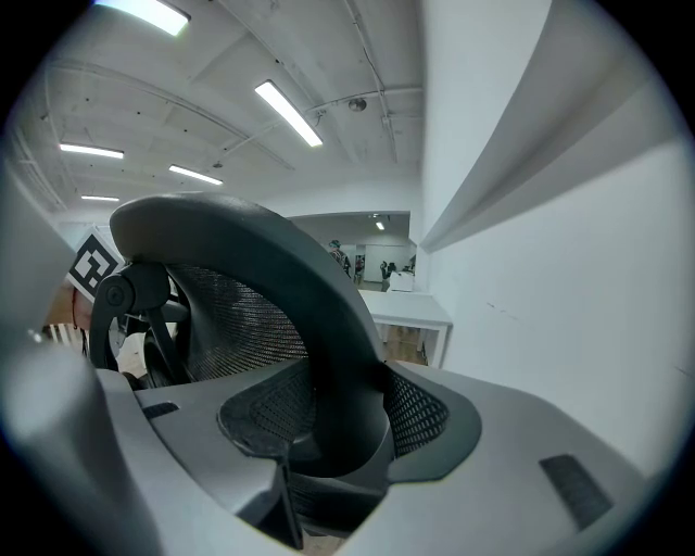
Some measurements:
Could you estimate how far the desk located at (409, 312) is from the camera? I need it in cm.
about 127.3 cm
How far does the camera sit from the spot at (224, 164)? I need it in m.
about 3.105 m
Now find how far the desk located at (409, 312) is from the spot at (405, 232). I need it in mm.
about 4326 mm
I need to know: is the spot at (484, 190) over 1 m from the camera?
no
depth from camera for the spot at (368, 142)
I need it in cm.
about 247.2 cm
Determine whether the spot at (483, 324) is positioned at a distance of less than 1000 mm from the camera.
yes
